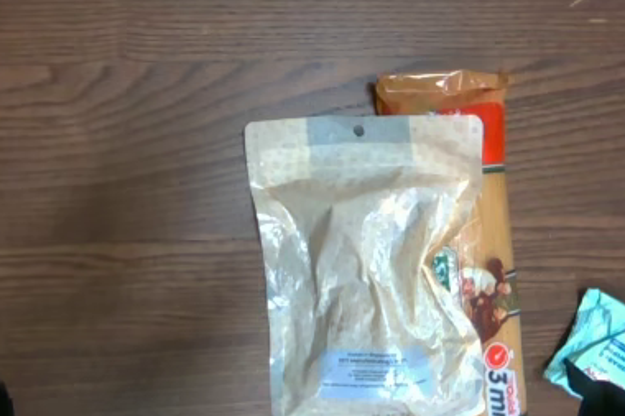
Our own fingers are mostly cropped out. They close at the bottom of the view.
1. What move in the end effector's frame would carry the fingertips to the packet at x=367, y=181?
Shift 5.5 centimeters right, 6.6 centimeters down and 27.5 centimeters forward.
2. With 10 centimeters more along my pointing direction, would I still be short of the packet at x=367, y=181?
Yes.
